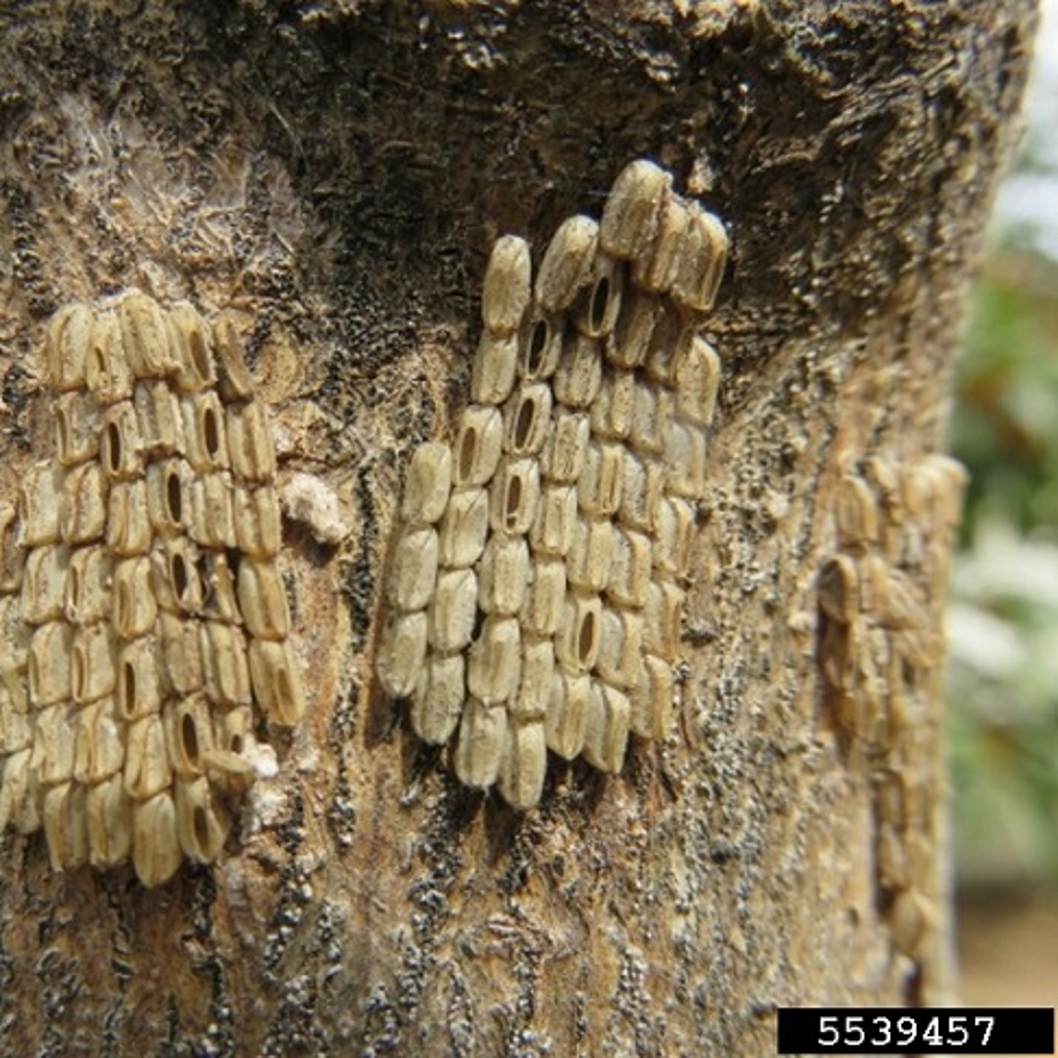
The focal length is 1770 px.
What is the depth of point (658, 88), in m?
0.07
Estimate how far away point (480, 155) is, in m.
0.07
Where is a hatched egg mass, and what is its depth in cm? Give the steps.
Position in the image: (564, 497)
Edge pixels: (486, 784), (647, 162)
Span in the image = sqrt((647 - 486)**2 + (784 - 162)**2) = 642 px
Real span ~ 2.5 cm
Depth = focal length * real span / span in the image = 1770 * 2.5 / 642 = 6.9 cm
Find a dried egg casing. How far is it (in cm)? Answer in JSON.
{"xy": [702, 260], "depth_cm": 6.7}
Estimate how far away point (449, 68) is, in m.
0.06
